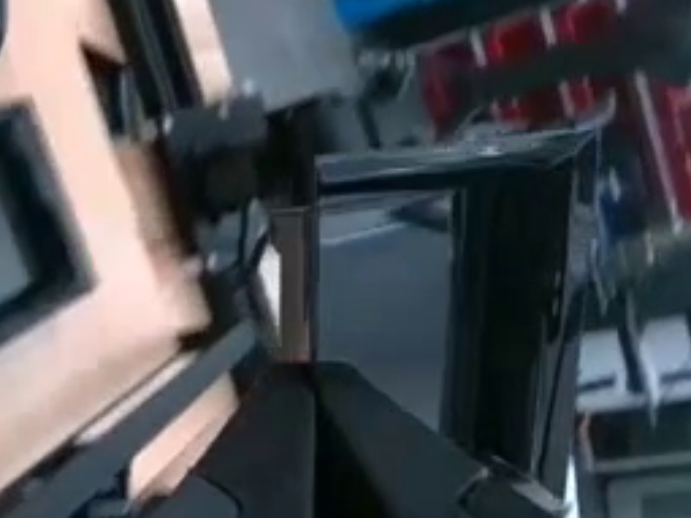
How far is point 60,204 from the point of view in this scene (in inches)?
10.60

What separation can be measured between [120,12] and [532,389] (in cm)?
58.3

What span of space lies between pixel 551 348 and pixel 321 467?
66 millimetres

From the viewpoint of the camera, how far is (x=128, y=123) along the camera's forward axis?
60.7cm

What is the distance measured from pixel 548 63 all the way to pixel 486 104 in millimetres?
71

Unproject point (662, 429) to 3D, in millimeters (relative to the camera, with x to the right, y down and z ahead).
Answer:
(1554, 849, 4582)

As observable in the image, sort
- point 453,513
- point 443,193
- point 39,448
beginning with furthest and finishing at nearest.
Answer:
point 39,448, point 443,193, point 453,513

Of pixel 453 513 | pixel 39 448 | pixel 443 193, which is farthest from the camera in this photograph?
pixel 39 448

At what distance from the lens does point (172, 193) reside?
0.664m

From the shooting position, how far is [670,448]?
4568mm

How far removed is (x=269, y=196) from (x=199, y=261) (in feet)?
0.239

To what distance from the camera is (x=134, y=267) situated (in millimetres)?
323

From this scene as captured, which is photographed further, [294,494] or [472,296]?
[472,296]

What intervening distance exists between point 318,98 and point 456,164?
0.508 m

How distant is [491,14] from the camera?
4386mm

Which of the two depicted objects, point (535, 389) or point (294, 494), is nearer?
point (294, 494)

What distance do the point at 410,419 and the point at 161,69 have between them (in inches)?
24.46

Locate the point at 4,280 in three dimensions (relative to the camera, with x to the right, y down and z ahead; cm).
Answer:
(-9.7, 0.6, 24.0)

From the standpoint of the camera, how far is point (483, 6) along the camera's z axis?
4390mm

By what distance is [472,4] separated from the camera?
441.0 cm

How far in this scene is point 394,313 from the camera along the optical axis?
0.130 metres

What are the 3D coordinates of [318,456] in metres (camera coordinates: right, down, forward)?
(-0.003, 0.019, 0.085)
